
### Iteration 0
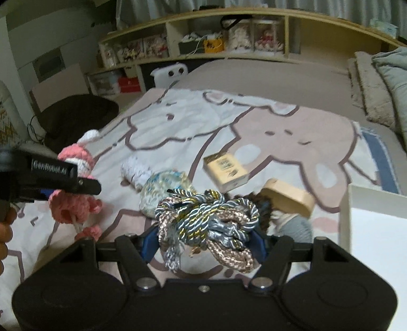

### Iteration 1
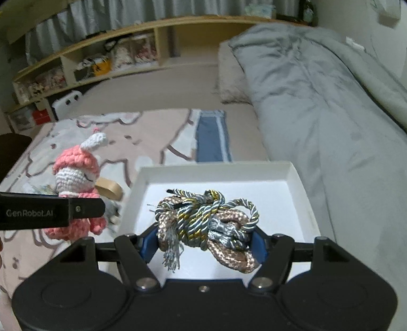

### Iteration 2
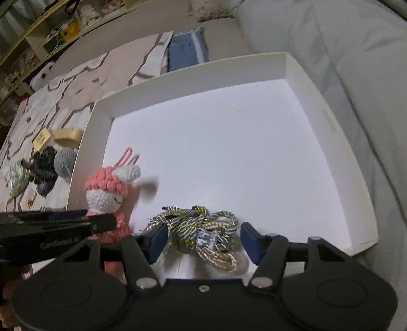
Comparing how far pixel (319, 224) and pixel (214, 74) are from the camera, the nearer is pixel (319, 224).
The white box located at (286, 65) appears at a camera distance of 249 millimetres.
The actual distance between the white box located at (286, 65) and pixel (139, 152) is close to 250 millimetres.
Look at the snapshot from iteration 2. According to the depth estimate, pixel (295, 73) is 229 millimetres from the camera.
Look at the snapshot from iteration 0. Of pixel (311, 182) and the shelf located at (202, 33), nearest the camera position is pixel (311, 182).
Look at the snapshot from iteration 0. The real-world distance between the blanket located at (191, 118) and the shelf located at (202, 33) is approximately 959 millimetres.
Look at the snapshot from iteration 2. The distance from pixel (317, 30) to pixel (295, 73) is 85 millimetres.
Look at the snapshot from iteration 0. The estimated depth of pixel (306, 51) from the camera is 966 millimetres.
